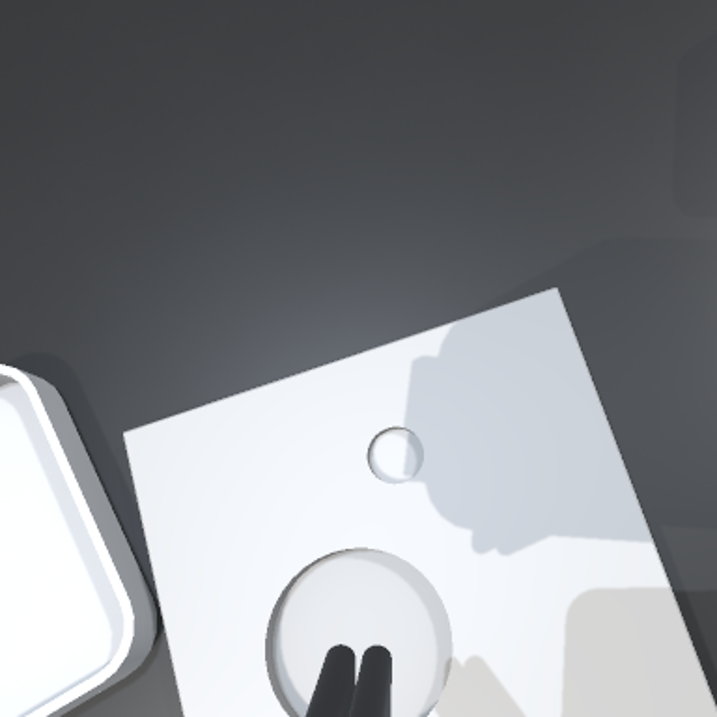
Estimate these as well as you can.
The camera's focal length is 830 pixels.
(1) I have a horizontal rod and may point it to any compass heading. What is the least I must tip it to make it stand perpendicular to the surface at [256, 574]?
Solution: 90°
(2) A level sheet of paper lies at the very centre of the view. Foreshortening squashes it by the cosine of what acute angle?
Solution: 18°
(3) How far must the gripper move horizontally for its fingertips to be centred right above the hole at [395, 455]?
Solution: 4.2 cm
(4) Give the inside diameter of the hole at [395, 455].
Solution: 1.3 cm
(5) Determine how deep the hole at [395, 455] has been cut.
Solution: 0.3 cm
